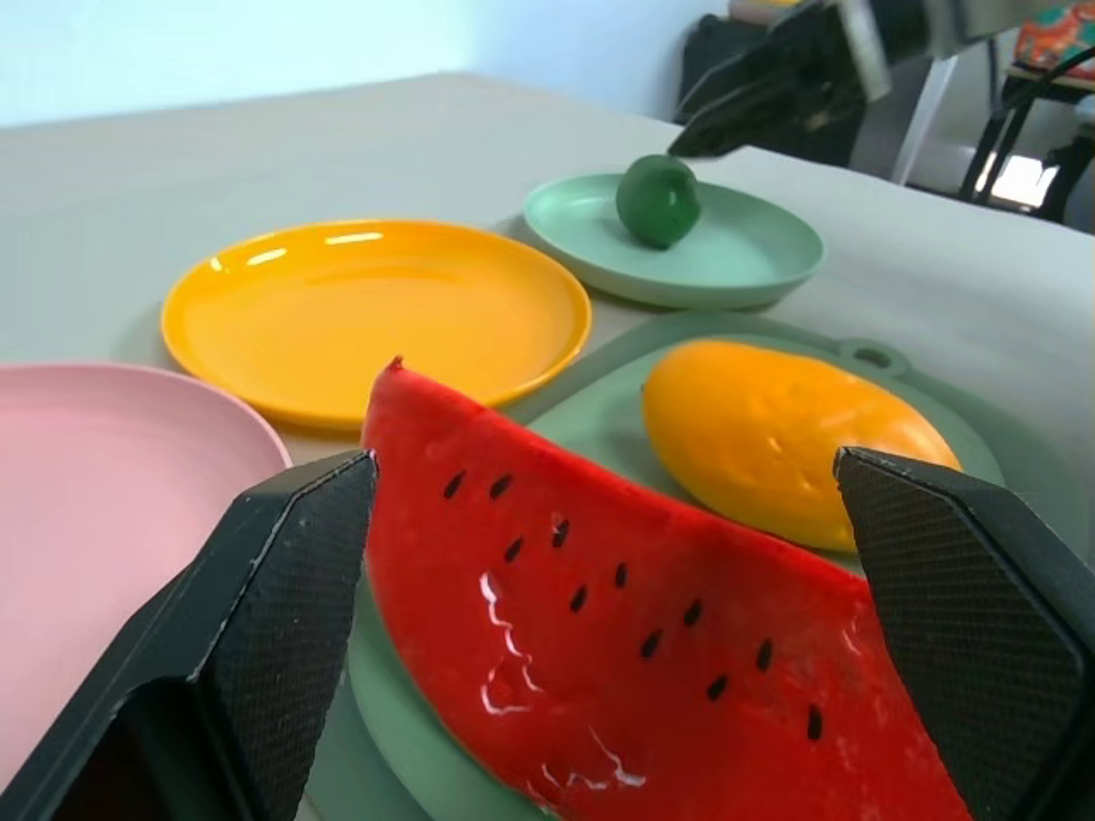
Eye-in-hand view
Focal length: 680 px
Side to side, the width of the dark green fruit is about 53mm.
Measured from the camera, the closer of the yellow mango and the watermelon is the watermelon.
